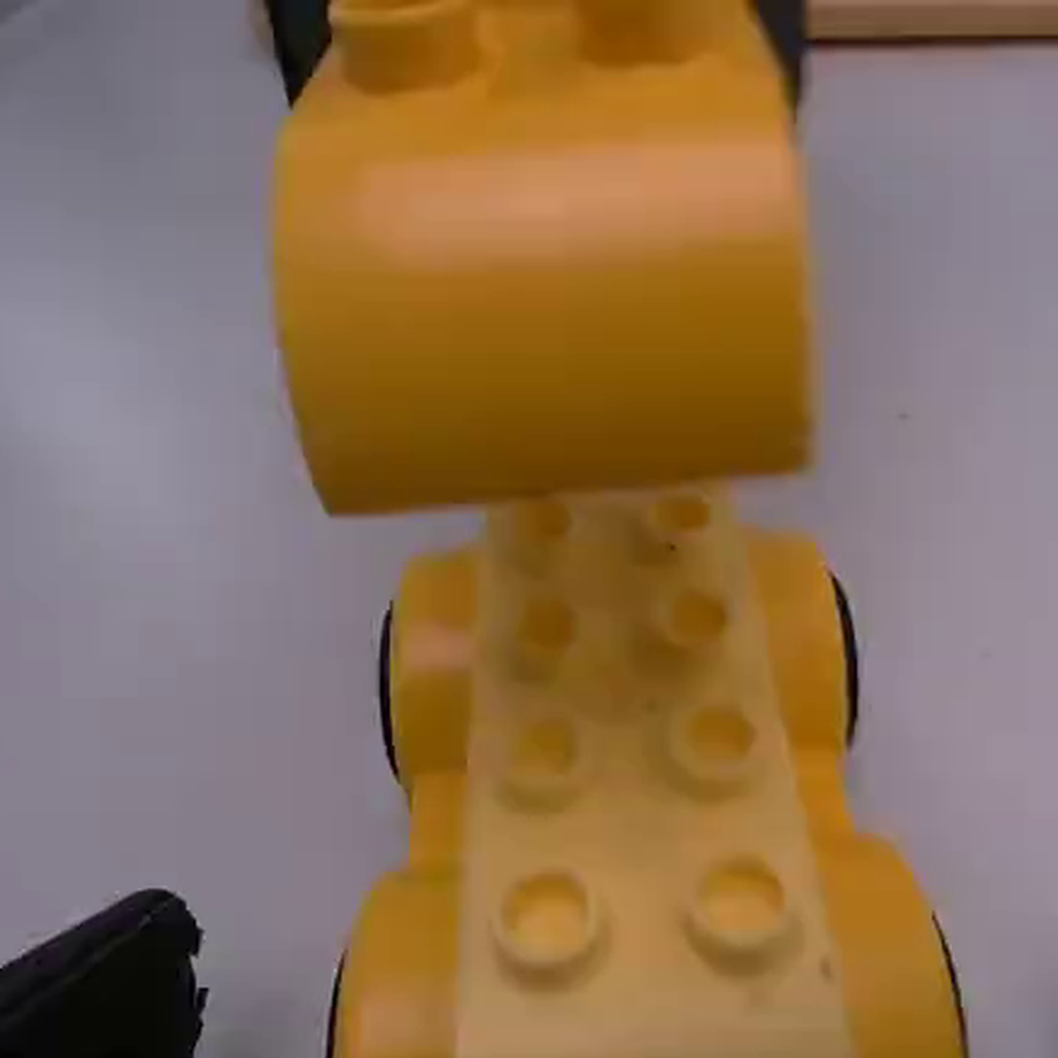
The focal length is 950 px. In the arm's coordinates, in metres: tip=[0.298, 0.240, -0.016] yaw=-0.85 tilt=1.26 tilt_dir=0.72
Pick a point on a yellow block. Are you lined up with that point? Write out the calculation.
Yellow block: pixel (541, 265)
Spot straight below the gripper: (651, 940)
Error right in the picture ≈ -0.007 m
Error up in the picture ≈ 0.009 m
Picture right, in the arm's axes = (cos(yaw), sin(yaw)) = (cos(-0.85), sin(-0.85)) = (0.660, -0.751)
Picture up, in the arm's axes = (-sin(yaw), cos(yaw)) = (0.751, 0.660)
Move = error right × picture right + error up × picture up = -0.007 × (0.660, -0.751) + 0.009 × (0.751, 0.660) = (0.002, 0.011) m
Target = tip + move = (0.298, 0.240) + (0.002, 0.011) = (0.300, 0.251) m
Distance to move = √(0.002² + 0.011²) = 0.011 m
Lined up (within 0.02 m)? 0.011 < 0.02, so yes
